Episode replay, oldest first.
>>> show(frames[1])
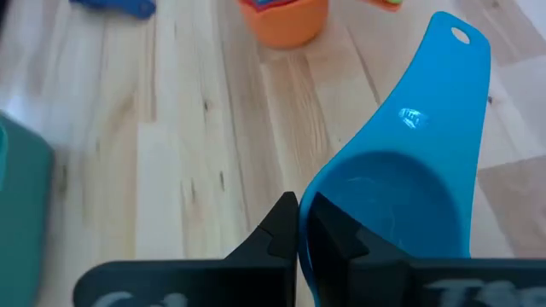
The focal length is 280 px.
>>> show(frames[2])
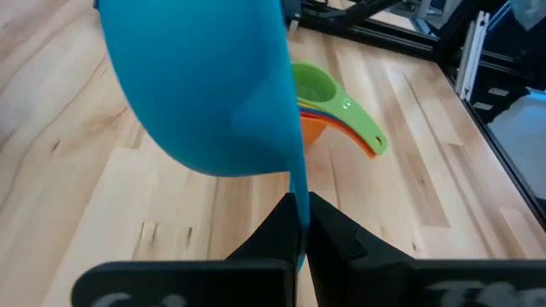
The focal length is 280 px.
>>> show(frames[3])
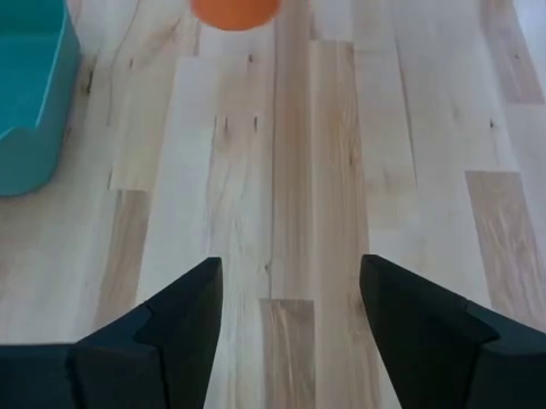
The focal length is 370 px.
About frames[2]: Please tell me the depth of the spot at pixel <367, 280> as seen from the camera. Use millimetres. 48
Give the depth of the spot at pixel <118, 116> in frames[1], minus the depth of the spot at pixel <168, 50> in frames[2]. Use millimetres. 215
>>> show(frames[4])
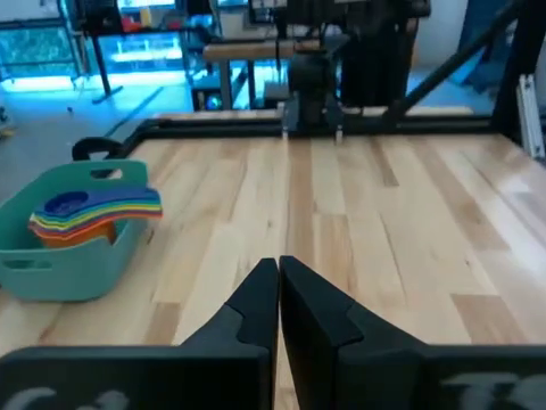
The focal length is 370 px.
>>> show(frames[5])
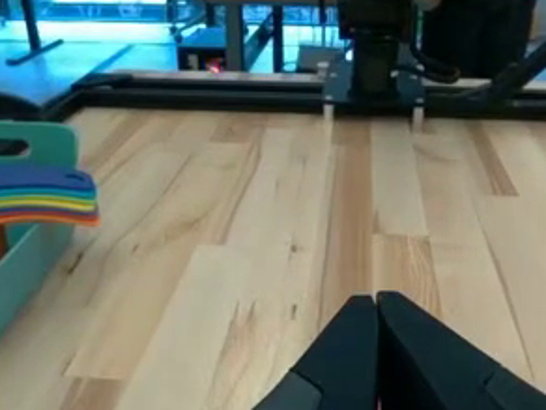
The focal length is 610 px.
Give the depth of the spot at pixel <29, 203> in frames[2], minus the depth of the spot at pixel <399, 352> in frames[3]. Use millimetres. 119
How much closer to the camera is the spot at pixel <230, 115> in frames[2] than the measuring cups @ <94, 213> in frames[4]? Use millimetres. 323
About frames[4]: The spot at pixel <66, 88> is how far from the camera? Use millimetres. 4635
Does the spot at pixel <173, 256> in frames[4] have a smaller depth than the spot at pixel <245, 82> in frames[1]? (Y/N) N.
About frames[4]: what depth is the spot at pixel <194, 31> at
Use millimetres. 3653
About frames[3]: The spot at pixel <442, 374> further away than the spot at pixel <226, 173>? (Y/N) N.
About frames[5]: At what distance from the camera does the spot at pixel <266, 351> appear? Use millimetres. 350
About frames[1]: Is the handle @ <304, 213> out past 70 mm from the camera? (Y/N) Y.
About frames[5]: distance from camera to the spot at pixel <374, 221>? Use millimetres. 492
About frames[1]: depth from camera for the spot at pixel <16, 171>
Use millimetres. 230
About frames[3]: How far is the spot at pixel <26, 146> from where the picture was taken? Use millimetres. 253
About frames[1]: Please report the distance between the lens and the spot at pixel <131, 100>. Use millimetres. 286
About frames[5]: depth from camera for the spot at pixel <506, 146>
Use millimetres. 634
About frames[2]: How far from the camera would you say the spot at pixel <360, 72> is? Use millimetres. 454
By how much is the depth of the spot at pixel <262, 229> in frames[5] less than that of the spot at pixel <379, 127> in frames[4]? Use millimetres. 263
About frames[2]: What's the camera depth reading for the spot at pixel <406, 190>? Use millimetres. 320
